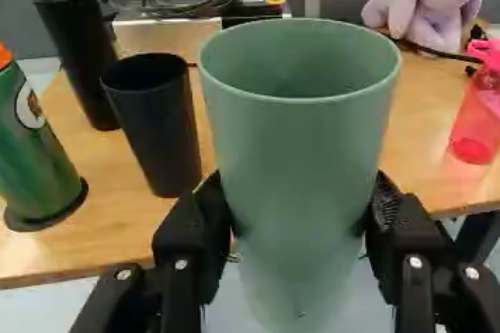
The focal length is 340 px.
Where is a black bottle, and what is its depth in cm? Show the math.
Location: (68, 3)
Edges: (51, 35), (100, 8)
Size in pixels = √((100 − 51)² + (35 − 8)²) = 56 px
Real size ≈ 7.0 cm
Distance from the camera = focal length × real size ÷ size in pixels = 340 × 7.0 ÷ 56 = 42.5 cm
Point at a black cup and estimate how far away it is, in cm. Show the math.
Location: (165, 104)
Edges: (126, 137), (192, 109)
Size in pixels = √((192 − 126)² + (137 − 109)²) = 72 px
Real size ≈ 7.4 cm
Distance from the camera = focal length × real size ÷ size in pixels = 340 × 7.4 ÷ 72 = 34.9 cm
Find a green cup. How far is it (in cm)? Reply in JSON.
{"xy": [290, 73], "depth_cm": 16.4}
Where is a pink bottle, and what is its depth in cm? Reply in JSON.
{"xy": [495, 94], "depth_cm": 42.3}
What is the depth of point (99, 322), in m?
0.102
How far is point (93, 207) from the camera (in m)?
0.415
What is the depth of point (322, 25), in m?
0.151
